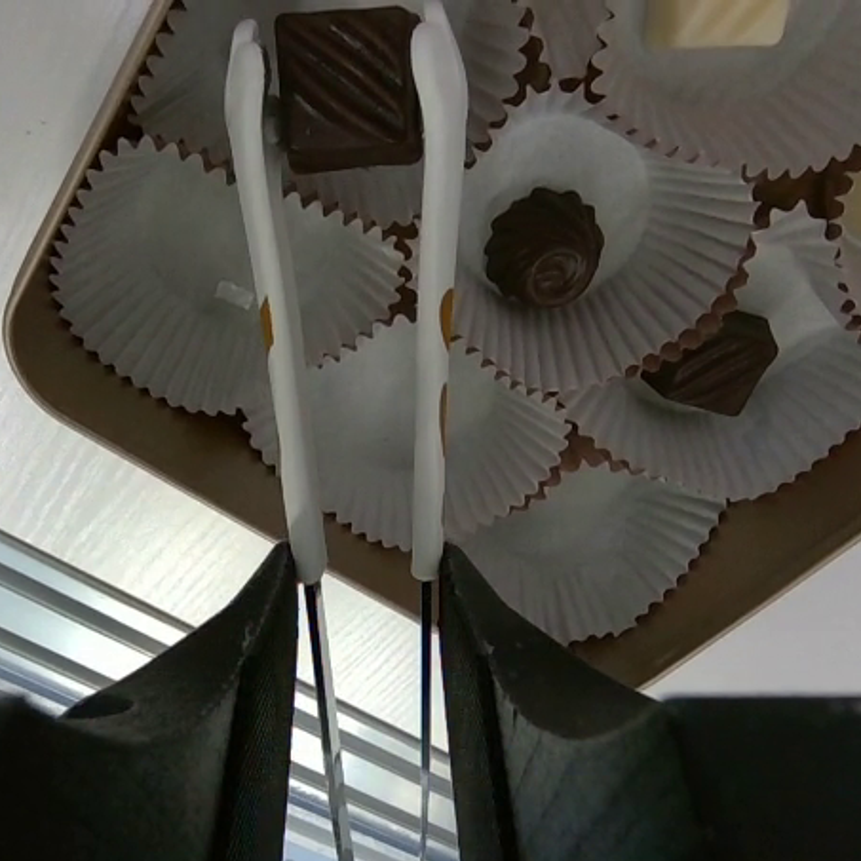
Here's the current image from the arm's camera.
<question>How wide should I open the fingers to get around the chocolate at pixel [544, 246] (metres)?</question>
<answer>0.028m</answer>
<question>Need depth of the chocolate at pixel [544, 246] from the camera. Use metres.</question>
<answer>The camera is 0.177m from the chocolate at pixel [544, 246].</answer>
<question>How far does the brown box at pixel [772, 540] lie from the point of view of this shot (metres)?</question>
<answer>Roughly 0.192m.</answer>
